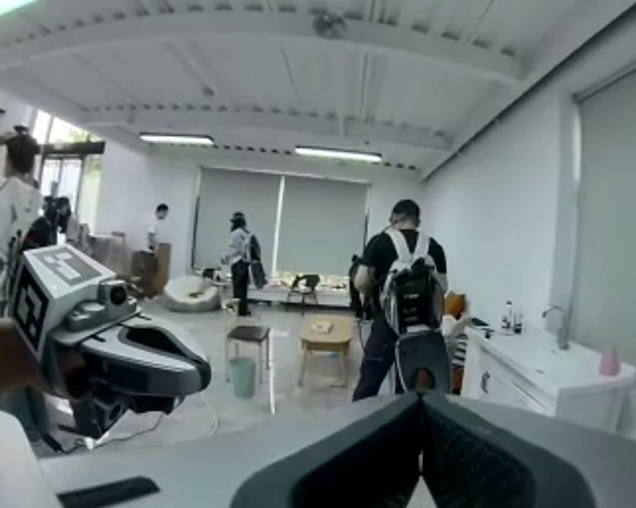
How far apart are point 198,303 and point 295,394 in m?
2.988

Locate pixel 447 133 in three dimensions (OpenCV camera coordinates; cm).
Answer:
(161.7, -161.7, 349.1)

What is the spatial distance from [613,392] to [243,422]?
224.1 centimetres

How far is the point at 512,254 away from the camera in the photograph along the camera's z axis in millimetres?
2066

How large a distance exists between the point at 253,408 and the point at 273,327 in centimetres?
213.3

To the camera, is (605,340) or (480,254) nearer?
(605,340)

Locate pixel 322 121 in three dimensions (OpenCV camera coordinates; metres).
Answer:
(-0.002, -1.692, 3.748)

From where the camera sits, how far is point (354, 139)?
3752 mm

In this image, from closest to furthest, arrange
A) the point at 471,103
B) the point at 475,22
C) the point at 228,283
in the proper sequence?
1. the point at 475,22
2. the point at 471,103
3. the point at 228,283

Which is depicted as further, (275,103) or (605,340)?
(275,103)

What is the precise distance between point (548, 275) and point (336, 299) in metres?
3.768

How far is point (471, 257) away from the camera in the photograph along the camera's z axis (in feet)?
9.691

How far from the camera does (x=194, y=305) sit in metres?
4.888

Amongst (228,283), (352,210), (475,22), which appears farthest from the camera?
(228,283)

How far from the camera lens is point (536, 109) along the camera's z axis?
70.06 inches

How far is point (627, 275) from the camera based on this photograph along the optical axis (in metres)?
1.034

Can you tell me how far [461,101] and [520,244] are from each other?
1.658m

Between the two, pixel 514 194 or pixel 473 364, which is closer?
pixel 473 364

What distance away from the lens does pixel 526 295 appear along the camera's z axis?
1.814 metres

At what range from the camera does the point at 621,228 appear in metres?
1.094

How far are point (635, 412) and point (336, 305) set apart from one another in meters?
4.470

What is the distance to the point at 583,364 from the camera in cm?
105.9

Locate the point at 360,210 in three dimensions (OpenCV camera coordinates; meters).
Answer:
(0.665, -0.705, 4.827)
